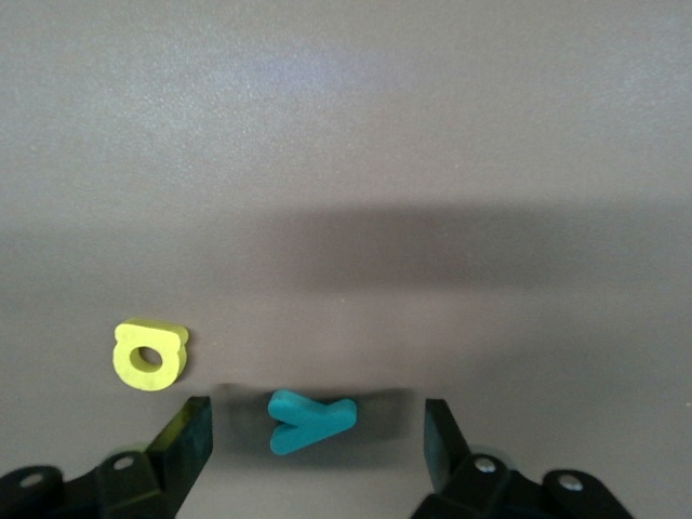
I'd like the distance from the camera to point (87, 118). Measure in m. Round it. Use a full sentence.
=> Relative to the camera, point (87, 118) sits at a depth of 0.14 m.
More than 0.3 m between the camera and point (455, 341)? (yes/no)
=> no
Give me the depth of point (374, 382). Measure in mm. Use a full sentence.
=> Point (374, 382) appears at a camera distance of 160 mm.
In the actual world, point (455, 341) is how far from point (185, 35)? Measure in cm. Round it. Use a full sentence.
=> Measured in 3D, the distance from point (455, 341) to point (185, 35) is 14 cm.
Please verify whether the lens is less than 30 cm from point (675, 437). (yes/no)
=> yes
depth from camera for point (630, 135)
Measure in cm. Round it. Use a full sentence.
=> Relative to the camera, point (630, 135) sits at a depth of 14 cm.
